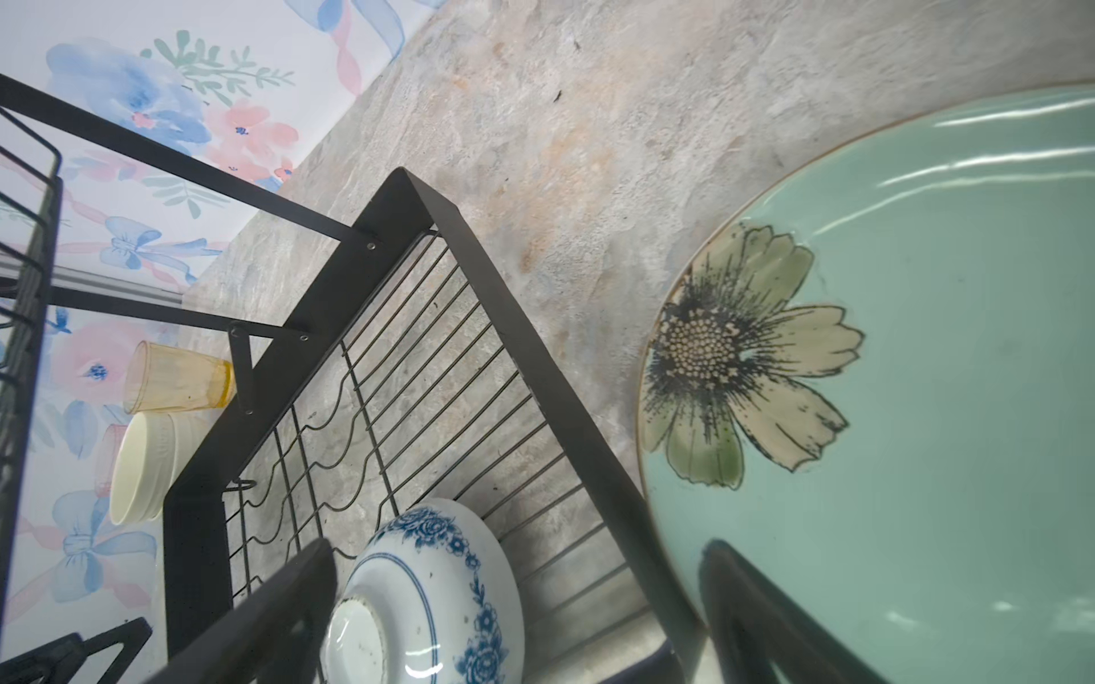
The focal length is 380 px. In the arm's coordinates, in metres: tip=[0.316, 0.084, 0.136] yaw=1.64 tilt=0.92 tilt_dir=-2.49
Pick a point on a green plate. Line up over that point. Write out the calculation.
Green plate: pixel (919, 385)
Spot straight below the gripper: (637, 511)
Error right in the image ≈ 0.098 m
Error up in the image ≈ 0.043 m
Image right, in the arm's axes = (cos(yaw), sin(yaw)) = (cos(1.64), sin(1.64)) = (-0.069, 0.998)
Image up, in the arm's axes = (-sin(yaw), cos(yaw)) = (-0.998, -0.069)
Move = error right * image right + error up * image up = 0.098 * (-0.069, 0.998) + 0.043 * (-0.998, -0.069) = (-0.050, 0.095) m
New position = tip + move = (0.316, 0.084) + (-0.050, 0.095) = (0.266, 0.179) m
Distance to move = sqrt((-0.050)^2 + 0.095^2) = 0.107 m
Already lined up (within 0.02 m)? 0.107 >= 0.02, so no
